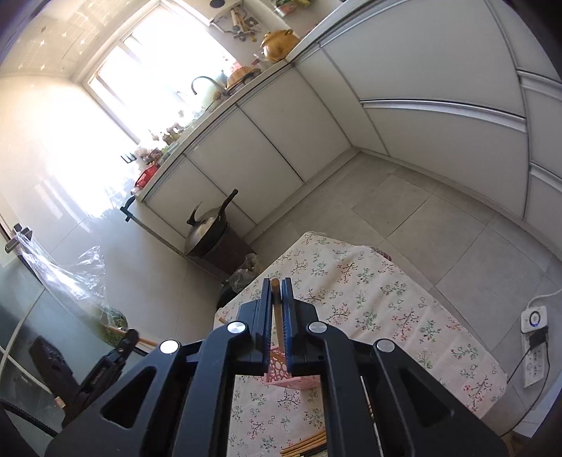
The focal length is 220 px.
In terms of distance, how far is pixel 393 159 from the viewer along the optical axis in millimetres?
960

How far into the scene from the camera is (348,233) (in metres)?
0.95

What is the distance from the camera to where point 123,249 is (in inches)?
31.16

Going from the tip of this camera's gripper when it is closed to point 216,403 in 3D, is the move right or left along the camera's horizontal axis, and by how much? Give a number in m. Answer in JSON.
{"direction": "left", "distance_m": 0.017}

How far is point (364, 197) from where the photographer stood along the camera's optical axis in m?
1.02

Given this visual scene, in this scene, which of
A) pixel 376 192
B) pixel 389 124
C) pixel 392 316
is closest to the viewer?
pixel 392 316

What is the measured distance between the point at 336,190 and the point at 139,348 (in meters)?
1.22

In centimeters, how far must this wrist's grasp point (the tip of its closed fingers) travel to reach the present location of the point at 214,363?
7.7

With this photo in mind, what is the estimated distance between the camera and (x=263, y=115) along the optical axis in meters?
1.08

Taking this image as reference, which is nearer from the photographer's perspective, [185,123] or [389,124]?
[389,124]

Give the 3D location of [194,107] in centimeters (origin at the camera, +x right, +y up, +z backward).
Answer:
(-66.8, 100.5, -144.7)

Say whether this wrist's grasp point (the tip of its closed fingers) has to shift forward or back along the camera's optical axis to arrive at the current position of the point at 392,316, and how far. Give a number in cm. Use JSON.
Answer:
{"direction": "forward", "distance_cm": 21.2}

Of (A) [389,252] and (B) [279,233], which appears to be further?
(B) [279,233]

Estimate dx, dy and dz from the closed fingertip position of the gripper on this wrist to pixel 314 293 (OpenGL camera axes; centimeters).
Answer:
(8.7, -10.9, -37.2)

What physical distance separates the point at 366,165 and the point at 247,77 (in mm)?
916

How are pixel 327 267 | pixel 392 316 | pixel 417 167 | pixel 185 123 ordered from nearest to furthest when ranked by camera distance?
pixel 392 316
pixel 327 267
pixel 417 167
pixel 185 123

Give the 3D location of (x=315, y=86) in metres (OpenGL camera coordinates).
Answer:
(0.212, 0.815, -1.001)

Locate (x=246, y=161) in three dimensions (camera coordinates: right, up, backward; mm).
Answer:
(-179, 405, -1194)

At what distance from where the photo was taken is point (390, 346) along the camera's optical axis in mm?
61

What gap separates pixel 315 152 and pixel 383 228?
0.67m

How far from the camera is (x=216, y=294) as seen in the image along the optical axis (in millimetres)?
1217

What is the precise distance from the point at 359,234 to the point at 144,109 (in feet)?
6.24

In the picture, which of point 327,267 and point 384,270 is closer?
point 384,270

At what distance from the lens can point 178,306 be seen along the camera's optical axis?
0.88m

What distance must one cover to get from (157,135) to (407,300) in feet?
6.35

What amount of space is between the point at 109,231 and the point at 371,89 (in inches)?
49.18

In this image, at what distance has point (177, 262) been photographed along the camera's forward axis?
1.11 metres
